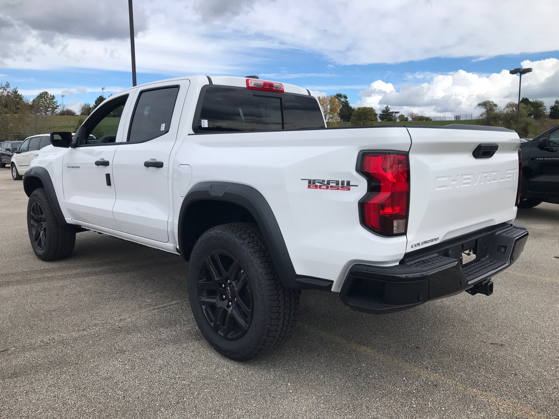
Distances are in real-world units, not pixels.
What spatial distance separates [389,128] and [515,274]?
349cm

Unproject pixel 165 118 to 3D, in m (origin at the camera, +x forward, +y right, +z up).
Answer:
(3.52, -0.94, 0.75)

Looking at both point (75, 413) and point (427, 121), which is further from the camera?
point (427, 121)

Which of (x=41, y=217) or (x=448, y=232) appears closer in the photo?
(x=448, y=232)

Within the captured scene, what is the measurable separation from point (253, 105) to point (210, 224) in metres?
1.17

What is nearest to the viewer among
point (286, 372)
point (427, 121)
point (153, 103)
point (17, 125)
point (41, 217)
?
point (286, 372)

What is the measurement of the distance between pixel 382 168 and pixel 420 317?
1945 millimetres

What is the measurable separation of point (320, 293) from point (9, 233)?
561 centimetres

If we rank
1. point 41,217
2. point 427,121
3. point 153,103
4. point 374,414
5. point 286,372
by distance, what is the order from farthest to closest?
point 427,121
point 41,217
point 153,103
point 286,372
point 374,414

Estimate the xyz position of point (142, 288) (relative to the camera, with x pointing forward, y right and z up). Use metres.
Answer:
(4.30, -1.38, -0.80)

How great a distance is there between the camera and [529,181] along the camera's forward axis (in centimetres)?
753

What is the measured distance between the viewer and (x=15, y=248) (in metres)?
5.91

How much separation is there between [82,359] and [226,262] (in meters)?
1.16

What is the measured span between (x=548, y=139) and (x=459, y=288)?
6.37 metres

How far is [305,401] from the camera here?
7.86ft

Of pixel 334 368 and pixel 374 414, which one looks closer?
pixel 374 414

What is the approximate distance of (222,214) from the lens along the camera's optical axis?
10.9ft

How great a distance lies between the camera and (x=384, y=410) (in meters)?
2.31

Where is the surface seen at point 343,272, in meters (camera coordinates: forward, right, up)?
(2.27, 0.34, -0.34)

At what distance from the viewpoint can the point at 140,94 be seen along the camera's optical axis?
3.88 metres

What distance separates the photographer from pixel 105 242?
6289 millimetres

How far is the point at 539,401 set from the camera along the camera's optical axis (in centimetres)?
237

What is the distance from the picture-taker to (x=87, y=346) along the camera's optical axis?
120 inches
